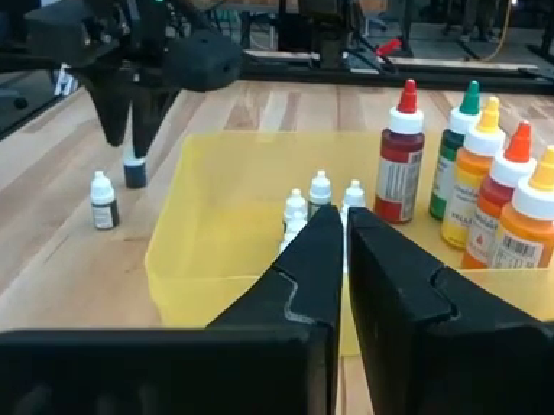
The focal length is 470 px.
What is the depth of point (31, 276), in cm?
32.3
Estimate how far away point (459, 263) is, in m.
0.357
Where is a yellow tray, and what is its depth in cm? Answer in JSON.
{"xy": [211, 253], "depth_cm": 35.6}
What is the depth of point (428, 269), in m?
0.075
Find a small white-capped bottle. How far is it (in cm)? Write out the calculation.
Pixel: (104, 213)
Edges: (98, 170), (108, 229)
Size in the image = sqrt((108 - 98)**2 + (229 - 170)**2) = 60 px
Physical size ~ 4.8 cm
Distance from the camera = focal length * physical size / size in the image = 470 * 4.8 / 60 = 37.6 cm
